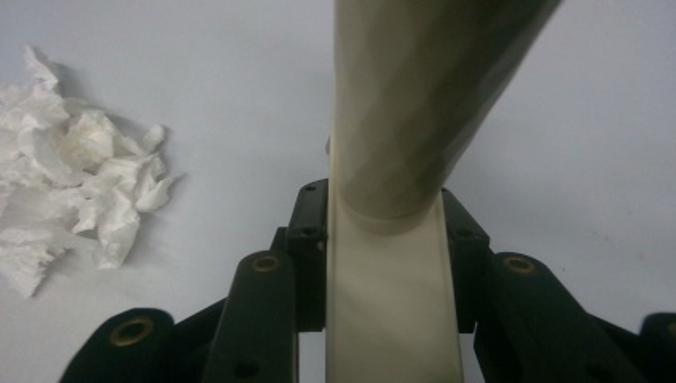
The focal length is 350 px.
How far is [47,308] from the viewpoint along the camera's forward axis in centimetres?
16.5

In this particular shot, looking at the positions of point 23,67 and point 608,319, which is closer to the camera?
point 608,319

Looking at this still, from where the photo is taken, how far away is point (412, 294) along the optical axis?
7.2cm

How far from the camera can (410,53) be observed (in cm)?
4.2

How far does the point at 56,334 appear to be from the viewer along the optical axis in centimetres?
16.0

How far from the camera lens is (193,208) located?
0.595ft

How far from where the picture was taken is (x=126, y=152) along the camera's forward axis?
17.7 cm

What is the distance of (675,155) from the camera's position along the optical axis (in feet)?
0.570

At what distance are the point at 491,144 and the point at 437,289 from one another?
135 mm

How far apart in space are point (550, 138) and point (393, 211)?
0.150m

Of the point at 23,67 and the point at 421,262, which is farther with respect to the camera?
the point at 23,67

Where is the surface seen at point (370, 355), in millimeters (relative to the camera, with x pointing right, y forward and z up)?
(6, 67, -32)

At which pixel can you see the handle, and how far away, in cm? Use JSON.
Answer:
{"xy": [391, 304], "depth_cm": 7.2}

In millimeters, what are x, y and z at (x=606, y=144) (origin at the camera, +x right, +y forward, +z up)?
(140, 179, 24)

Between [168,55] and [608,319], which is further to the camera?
[168,55]

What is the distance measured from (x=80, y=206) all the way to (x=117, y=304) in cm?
4.9

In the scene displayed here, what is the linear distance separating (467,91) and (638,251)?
0.168 m

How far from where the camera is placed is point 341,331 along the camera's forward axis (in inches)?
2.73
